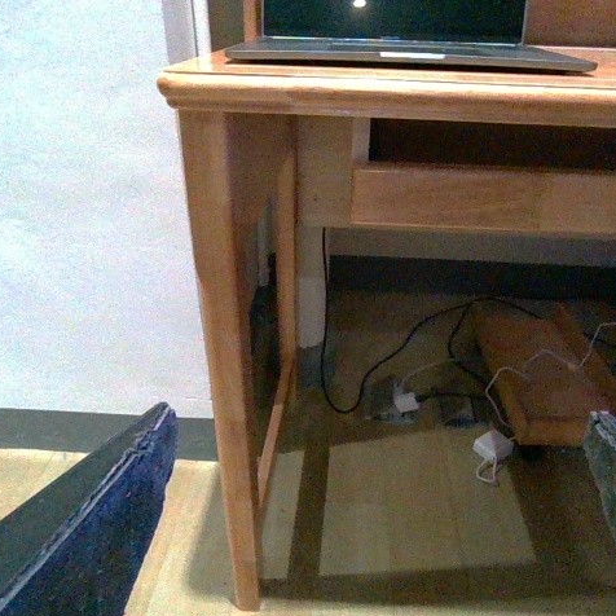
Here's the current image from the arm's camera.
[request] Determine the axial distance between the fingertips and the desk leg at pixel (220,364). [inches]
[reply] 13.9
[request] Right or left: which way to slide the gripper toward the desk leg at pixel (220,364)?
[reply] left
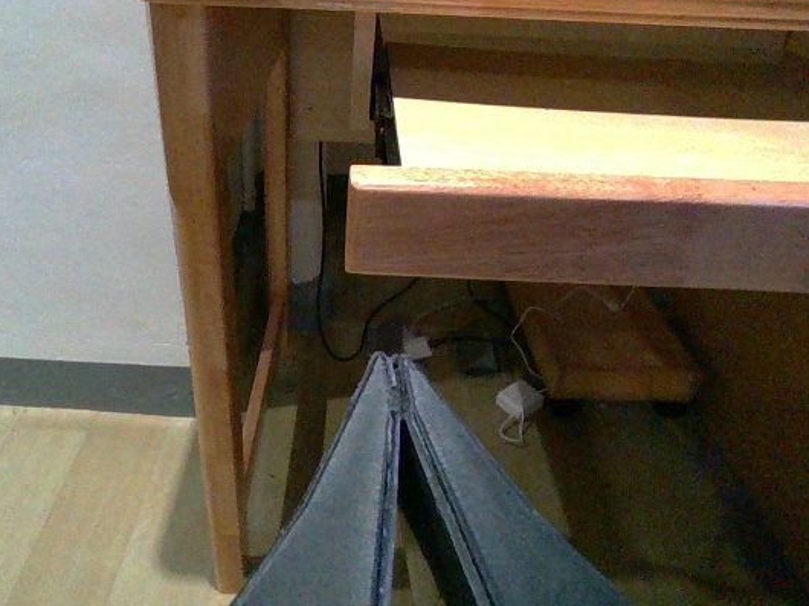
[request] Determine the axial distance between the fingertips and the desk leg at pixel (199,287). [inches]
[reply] 13.8
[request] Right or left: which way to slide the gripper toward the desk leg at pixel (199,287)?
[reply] left
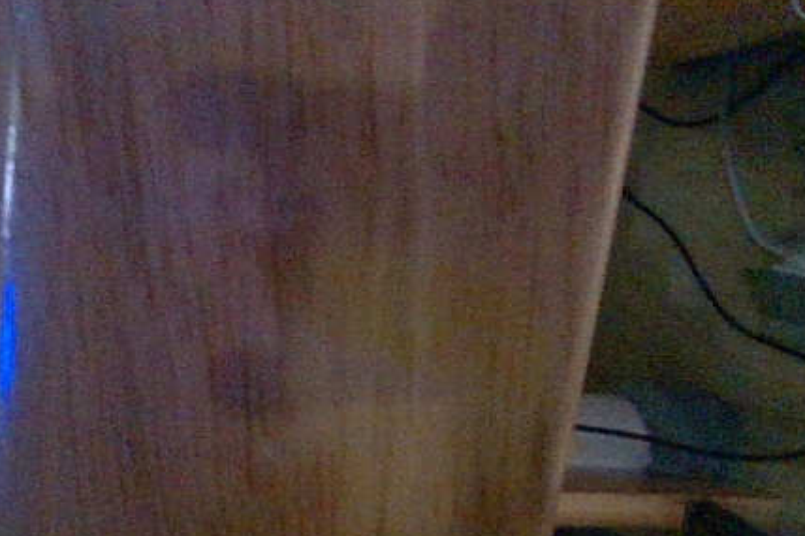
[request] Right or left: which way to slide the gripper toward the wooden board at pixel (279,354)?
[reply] left
